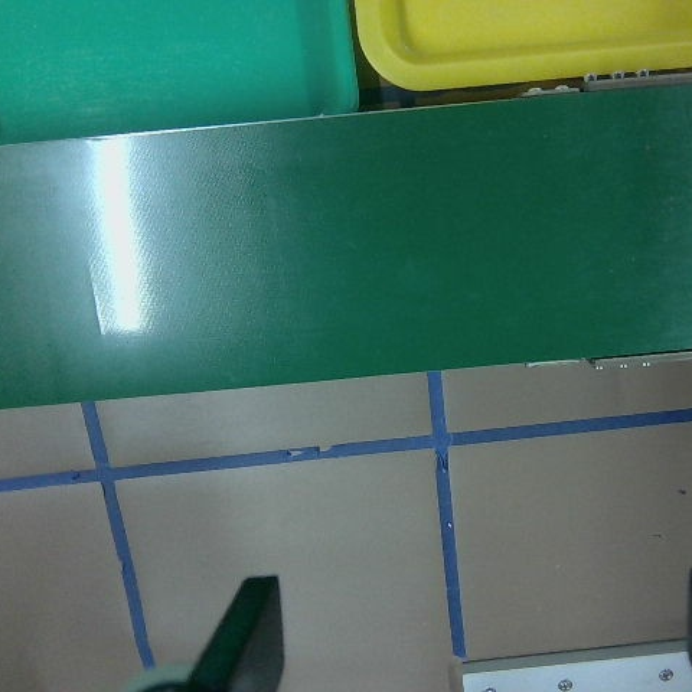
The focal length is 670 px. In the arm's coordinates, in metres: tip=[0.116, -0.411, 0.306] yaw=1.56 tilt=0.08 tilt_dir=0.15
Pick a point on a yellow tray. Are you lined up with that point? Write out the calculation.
Yellow tray: at (426, 43)
Going straight down, the gripper lands at: (446, 365)
Gap right in the image ≈ -0.007 m
Gap up in the image ≈ 0.194 m
Image right, in the arm's axes = (cos(yaw), sin(yaw)) = (cos(1.56), sin(1.56)) = (0.011, 1.000)
Image up, in the arm's axes = (-sin(yaw), cos(yaw)) = (-1.000, 0.011)
Move = gap right × image right + gap up × image up = -0.007 × (0.011, 1.000) + 0.194 × (-1.000, 0.011) = (-0.194, -0.005) m
Goal = tip + move = (0.116, -0.411) + (-0.194, -0.005) = (-0.078, -0.416) m
Length of the move = √((-0.194)² + (-0.005)²) = 0.194 m
Lined up (within 0.02 m)? 0.194 ≥ 0.02, so no
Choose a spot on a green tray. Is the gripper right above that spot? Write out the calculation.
Green tray: at (58, 68)
Going straight down, the gripper lands at: (446, 365)
Gap right in the image ≈ -0.237 m
Gap up in the image ≈ 0.185 m
Image right, in the arm's axes = (cos(yaw), sin(yaw)) = (cos(1.56), sin(1.56)) = (0.011, 1.000)
Image up, in the arm's axes = (-sin(yaw), cos(yaw)) = (-1.000, 0.011)
Move = gap right × image right + gap up × image up = -0.237 × (0.011, 1.000) + 0.185 × (-1.000, 0.011) = (-0.188, -0.235) m
Goal = tip + move = (0.116, -0.411) + (-0.188, -0.235) = (-0.072, -0.646) m
Length of the move = √((-0.188)² + (-0.235)²) = 0.301 m
Lined up (within 0.02 m)? 0.301 ≥ 0.02, so no
